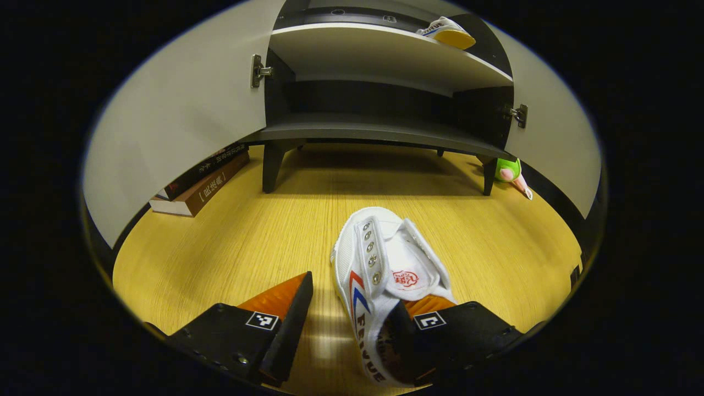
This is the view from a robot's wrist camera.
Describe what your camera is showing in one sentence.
A white sneaker with red and blue stripes is at my gripper on a light wood surface, in front of an open cabinet that has another shoe on its upper shelf, with books to the left and a green and pink object to the right.
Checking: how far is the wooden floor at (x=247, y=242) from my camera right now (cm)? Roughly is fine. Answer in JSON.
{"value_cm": 19}
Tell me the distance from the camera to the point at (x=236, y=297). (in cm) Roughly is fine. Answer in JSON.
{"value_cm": 13}
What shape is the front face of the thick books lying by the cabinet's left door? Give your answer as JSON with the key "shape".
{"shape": "rectangular"}
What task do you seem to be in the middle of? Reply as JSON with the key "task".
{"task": "handling a white sneaker, probably to put it away in the open cabinet"}
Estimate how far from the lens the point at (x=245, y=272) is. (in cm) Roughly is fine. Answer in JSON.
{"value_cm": 15}
